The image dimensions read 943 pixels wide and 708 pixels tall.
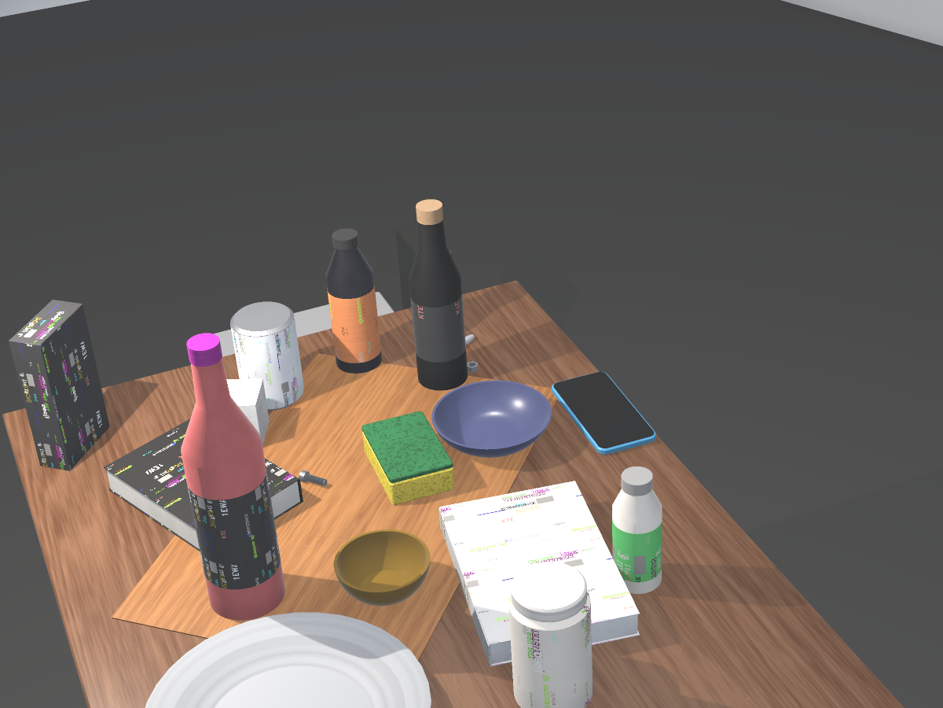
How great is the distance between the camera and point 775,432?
3.396 meters

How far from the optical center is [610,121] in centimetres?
475.1

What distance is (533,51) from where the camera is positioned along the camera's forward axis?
5241 millimetres

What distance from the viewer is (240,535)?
152.4cm

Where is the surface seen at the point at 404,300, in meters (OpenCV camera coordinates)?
(-0.133, -0.106, 3.160)

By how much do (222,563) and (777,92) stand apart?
3653 mm

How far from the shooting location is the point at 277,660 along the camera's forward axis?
4.985ft

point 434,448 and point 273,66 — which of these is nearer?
point 434,448

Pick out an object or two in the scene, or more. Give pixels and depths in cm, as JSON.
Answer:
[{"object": "bowl", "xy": [382, 566], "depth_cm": 162.5}]

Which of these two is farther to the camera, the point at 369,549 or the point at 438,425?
the point at 438,425

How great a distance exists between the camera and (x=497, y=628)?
1.507 meters

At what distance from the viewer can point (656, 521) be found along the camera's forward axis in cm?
154.0

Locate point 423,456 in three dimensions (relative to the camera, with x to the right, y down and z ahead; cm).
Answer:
(-5.2, 11.1, 173.0)

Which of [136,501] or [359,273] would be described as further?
[359,273]

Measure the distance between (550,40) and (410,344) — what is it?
349.0 cm

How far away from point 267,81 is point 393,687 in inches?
154.14

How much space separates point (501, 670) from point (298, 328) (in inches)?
73.61

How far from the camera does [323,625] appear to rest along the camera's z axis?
1540mm
